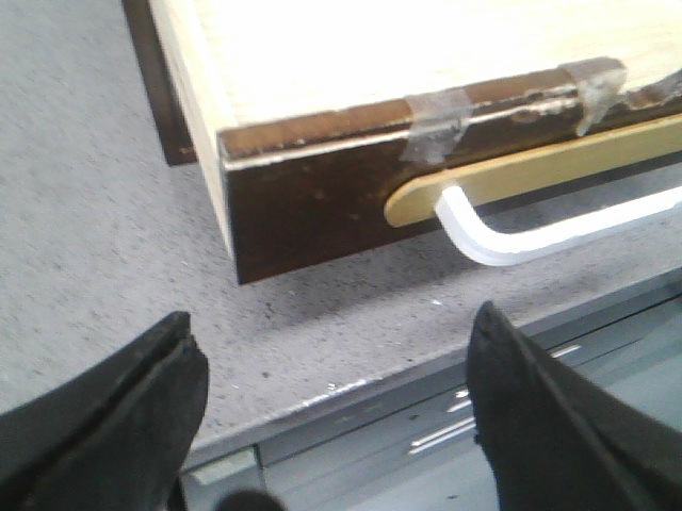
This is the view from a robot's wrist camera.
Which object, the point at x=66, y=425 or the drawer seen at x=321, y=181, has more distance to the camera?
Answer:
The drawer seen at x=321, y=181 is further away.
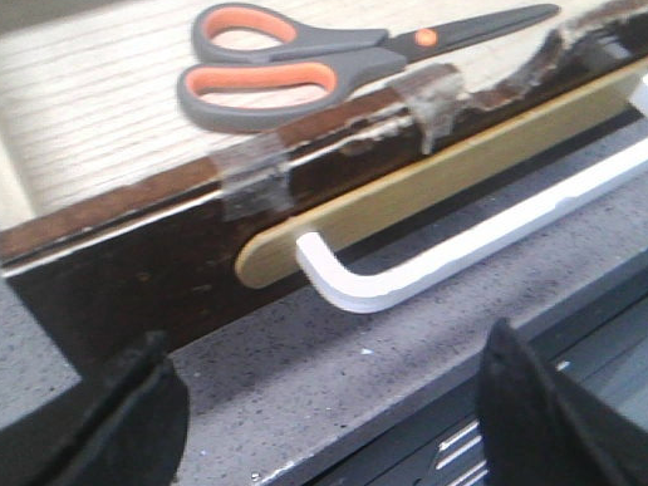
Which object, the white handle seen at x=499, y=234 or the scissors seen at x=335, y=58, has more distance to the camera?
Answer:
The scissors is further away.
